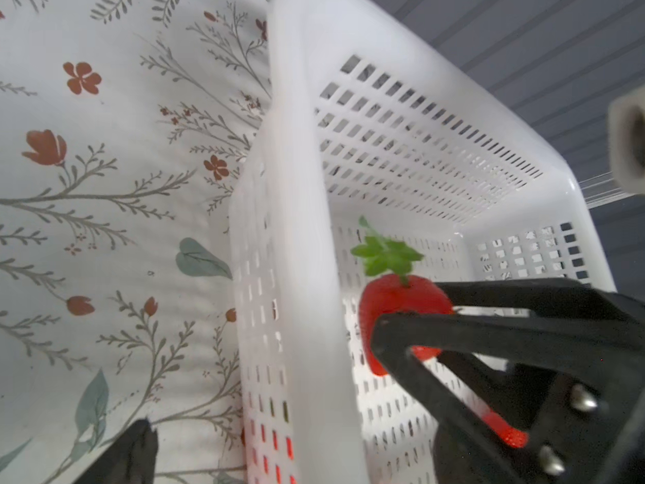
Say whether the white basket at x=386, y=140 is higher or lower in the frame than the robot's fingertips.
higher
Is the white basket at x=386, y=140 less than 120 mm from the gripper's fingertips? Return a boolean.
false
